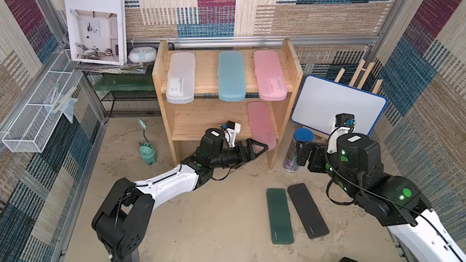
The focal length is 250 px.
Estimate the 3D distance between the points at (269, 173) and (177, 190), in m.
0.532
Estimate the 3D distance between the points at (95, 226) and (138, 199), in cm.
9.6
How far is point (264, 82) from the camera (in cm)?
68.3
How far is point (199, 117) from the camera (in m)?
0.928
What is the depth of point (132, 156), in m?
1.077
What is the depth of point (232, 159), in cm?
75.5
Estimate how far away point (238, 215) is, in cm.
91.3
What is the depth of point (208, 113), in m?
0.939
